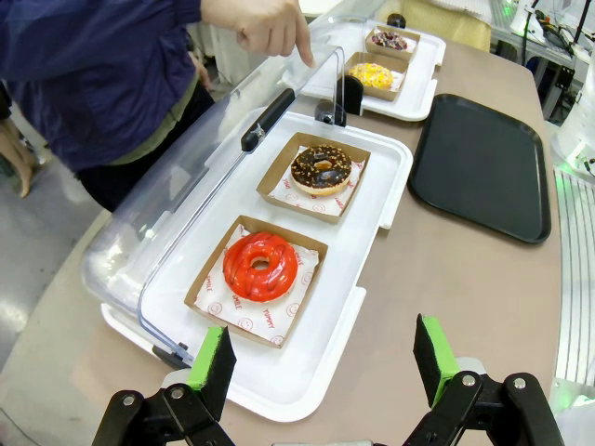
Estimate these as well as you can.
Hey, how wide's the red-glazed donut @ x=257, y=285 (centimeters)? 9 cm.
